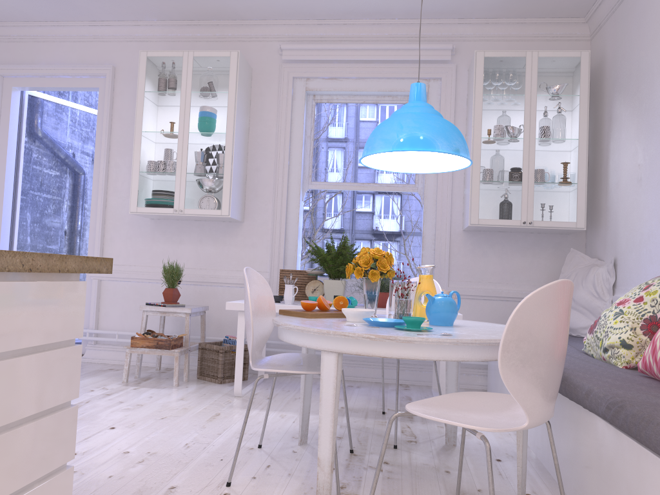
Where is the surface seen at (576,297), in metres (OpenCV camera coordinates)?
(1.72, 0.35, 3.99)

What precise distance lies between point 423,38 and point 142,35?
2.41m

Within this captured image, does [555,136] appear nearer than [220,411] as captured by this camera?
No

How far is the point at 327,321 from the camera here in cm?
238

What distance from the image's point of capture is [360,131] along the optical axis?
15.9 feet

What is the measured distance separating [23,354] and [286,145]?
12.1ft

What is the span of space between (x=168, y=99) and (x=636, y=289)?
3.53m

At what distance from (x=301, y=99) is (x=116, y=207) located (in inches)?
72.3

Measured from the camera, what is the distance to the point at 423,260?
4628 mm

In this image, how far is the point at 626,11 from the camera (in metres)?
3.83

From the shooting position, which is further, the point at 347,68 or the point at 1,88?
the point at 1,88

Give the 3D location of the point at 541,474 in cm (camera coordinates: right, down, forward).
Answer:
(92, 99, 250)

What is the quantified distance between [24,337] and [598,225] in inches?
156

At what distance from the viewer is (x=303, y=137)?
4.83 meters

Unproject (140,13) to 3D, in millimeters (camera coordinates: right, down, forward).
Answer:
(-1576, -1952, 4763)

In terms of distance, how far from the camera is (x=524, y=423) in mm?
1645

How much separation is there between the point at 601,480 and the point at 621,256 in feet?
7.27

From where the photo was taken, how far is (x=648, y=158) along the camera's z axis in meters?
3.39

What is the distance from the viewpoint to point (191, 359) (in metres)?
4.76

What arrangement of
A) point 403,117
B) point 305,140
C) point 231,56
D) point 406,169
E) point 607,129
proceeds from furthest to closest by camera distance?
point 305,140 > point 231,56 > point 607,129 > point 406,169 > point 403,117

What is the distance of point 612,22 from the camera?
13.4 ft

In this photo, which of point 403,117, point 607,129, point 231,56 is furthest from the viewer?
point 231,56

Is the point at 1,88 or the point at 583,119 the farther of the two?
the point at 1,88
